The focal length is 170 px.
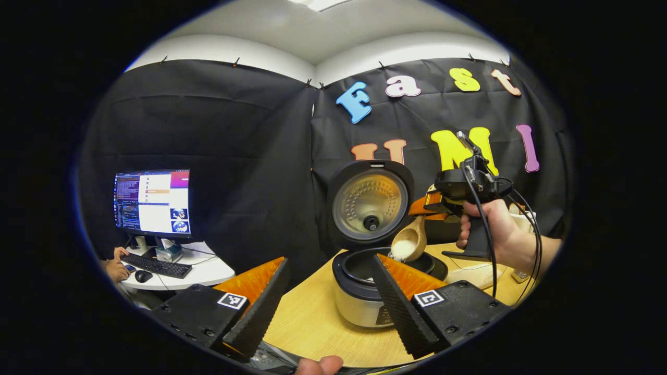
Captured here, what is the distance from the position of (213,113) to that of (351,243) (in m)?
0.897

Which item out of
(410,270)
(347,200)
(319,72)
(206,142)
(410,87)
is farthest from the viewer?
(319,72)

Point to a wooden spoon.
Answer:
(409,243)

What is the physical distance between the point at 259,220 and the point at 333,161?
0.559 m

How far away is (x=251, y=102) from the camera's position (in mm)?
745

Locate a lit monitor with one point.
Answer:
(152, 202)

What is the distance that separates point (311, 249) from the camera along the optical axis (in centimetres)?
93.9

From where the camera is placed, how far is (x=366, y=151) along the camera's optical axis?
0.877 metres

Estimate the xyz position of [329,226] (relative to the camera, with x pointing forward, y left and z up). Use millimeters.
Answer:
(370, 6, -96)

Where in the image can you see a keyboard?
(153, 266)

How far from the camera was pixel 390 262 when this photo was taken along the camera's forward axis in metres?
0.125

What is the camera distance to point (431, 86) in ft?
2.038

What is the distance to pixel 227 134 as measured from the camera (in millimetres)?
680

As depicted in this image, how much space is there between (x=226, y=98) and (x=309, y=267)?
121.1 cm

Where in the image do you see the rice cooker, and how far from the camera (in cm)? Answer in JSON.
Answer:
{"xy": [359, 304], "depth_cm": 20.8}

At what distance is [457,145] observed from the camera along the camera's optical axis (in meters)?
0.580

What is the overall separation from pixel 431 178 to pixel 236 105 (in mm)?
1086

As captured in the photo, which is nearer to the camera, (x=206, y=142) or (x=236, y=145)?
(x=206, y=142)

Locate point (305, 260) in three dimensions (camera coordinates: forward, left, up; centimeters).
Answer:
(90.4, 16.0, -48.7)

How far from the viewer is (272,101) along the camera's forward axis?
2.762 feet

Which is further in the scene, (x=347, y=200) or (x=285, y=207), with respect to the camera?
(x=285, y=207)
